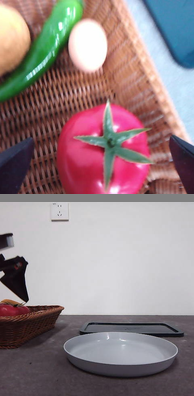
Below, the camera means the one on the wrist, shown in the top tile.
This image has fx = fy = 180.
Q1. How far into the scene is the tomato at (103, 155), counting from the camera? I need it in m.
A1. 0.129

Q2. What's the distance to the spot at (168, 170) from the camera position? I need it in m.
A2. 0.171

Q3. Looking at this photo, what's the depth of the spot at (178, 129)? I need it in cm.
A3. 15.8

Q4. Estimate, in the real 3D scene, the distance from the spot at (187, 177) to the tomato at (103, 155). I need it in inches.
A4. 2.1

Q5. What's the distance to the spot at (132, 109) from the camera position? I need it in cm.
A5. 19.8

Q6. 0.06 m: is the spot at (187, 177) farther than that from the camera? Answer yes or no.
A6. Yes.

